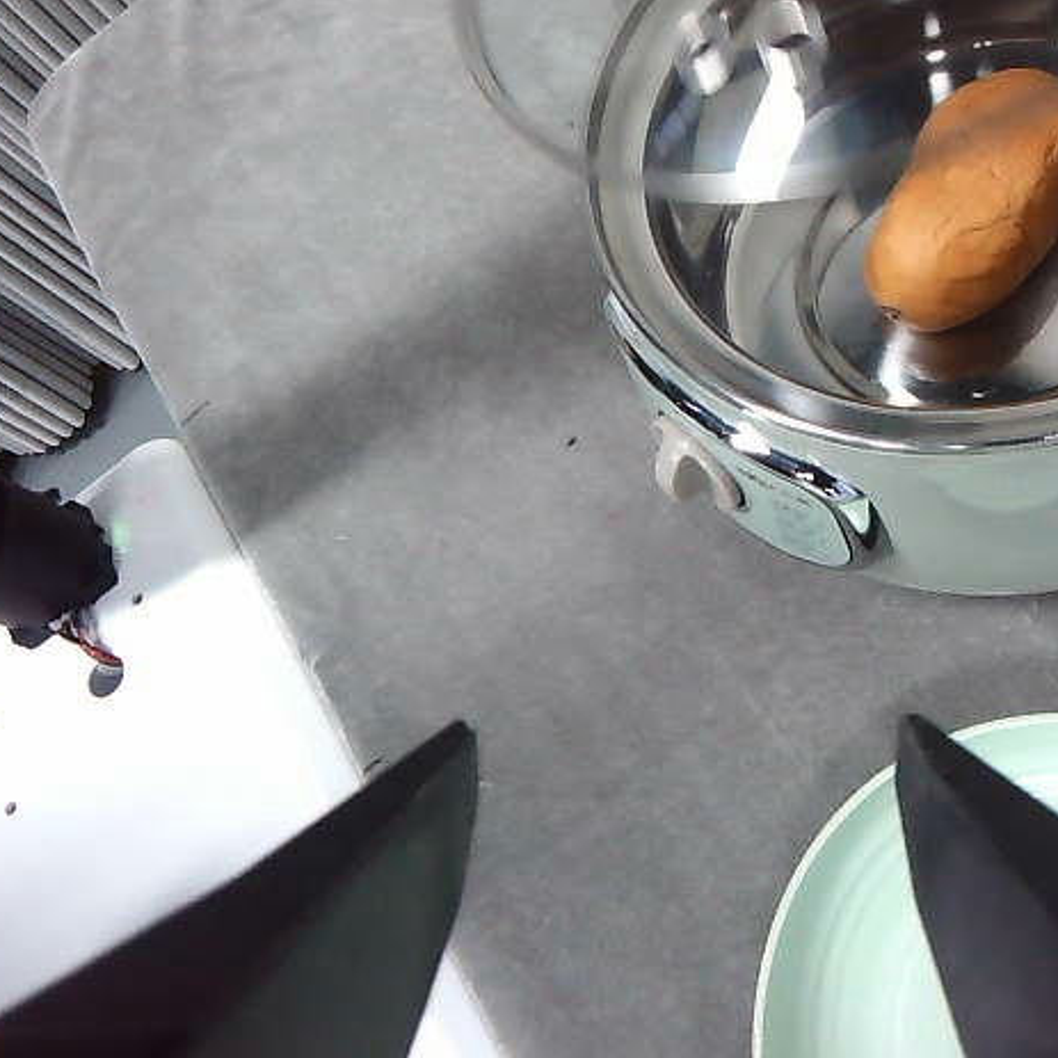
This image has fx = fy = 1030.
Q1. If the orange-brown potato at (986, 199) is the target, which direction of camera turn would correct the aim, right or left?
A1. right

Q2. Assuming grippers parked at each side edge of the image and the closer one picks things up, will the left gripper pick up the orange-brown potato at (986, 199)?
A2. no

